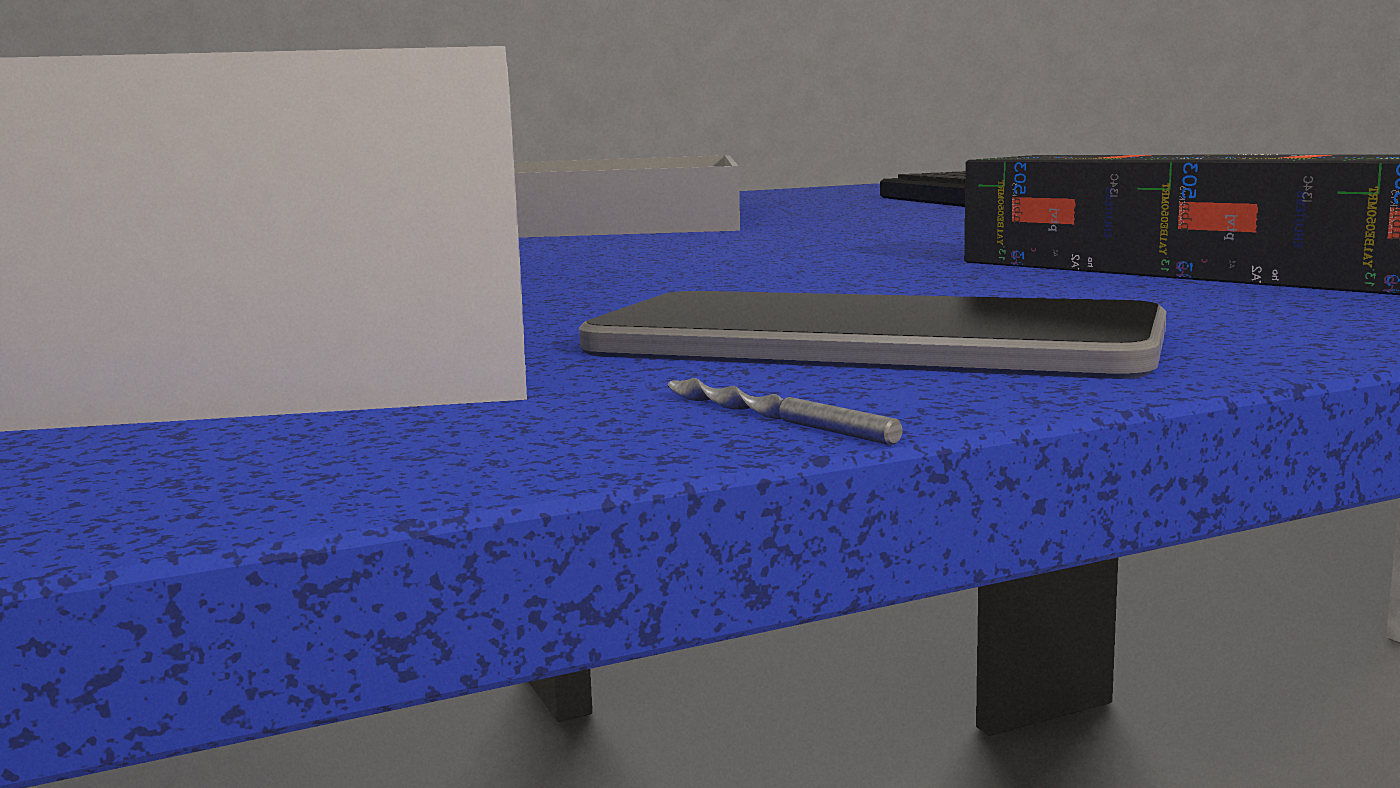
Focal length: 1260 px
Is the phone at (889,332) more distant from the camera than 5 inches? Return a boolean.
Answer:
true
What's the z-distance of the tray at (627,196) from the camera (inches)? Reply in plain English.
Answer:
26.6 inches.
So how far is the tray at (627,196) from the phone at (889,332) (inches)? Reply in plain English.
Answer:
Somewhere around 15.7 inches.
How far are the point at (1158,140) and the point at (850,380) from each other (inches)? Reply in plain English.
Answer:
roughly 154.0 inches
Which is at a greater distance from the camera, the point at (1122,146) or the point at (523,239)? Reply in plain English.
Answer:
The point at (1122,146).
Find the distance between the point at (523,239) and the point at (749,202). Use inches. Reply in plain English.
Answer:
Best guess: 11.0 inches.
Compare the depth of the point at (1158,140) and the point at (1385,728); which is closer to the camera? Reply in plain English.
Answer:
The nearer one is the point at (1385,728).
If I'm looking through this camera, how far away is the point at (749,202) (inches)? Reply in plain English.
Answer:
Maybe 35.8 inches.
